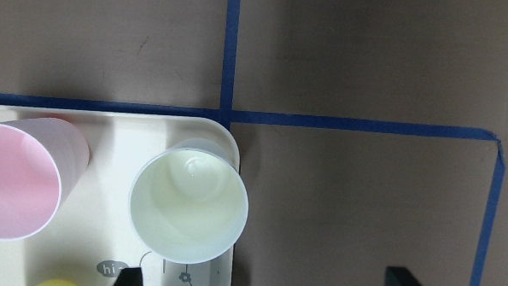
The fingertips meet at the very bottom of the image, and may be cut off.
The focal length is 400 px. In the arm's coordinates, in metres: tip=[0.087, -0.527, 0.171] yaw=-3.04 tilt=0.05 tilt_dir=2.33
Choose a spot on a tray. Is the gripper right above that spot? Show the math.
Tray: pixel (90, 242)
Spot straight below the gripper: (246, 168)
Error right in the picture ≈ -0.137 m
Error up in the picture ≈ -0.061 m
Picture right, in the arm's axes = (cos(yaw), sin(yaw)) = (cos(-3.04), sin(-3.04)) = (-0.995, -0.101)
Picture up, in the arm's axes = (-sin(yaw), cos(yaw)) = (0.101, -0.995)
Move = error right × picture right + error up × picture up = -0.137 × (-0.995, -0.101) + (-0.061) × (0.101, -0.995) = (0.130, 0.075) m
Target = tip + move = (0.087, -0.527) + (0.130, 0.075) = (0.217, -0.452) m
Length of the move = √(0.130² + 0.075²) = 0.150 m
Lined up (within 0.02 m)? 0.150 ≥ 0.02, so no
